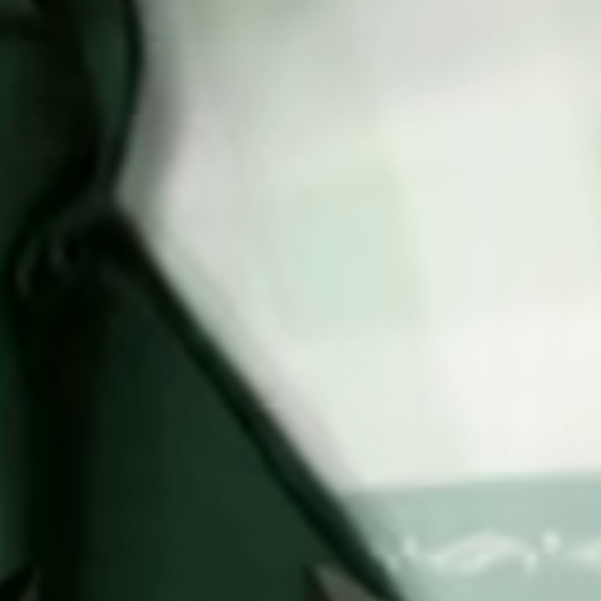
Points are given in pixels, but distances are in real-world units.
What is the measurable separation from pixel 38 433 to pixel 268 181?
9.9 centimetres

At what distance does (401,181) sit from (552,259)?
0.127ft

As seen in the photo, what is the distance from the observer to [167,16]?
10.60 inches

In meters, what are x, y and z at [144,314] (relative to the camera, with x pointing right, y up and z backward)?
(-0.043, -0.004, -0.290)

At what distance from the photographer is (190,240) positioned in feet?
0.931

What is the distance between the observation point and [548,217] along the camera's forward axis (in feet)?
0.803

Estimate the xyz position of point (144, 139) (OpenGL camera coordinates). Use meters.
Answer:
(-0.042, 0.043, -0.282)

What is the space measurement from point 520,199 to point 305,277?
57 mm

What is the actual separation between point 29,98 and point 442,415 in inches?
5.42

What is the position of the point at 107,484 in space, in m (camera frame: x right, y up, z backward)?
(-0.055, -0.053, -0.297)

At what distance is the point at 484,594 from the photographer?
275mm

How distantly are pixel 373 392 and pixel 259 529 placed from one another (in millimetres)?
55

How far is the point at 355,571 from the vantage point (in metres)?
0.290

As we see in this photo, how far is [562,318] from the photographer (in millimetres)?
249

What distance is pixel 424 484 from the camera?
27.4 cm

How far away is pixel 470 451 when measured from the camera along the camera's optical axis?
0.267 meters

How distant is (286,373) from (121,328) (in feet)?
0.160

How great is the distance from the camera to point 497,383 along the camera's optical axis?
0.259m
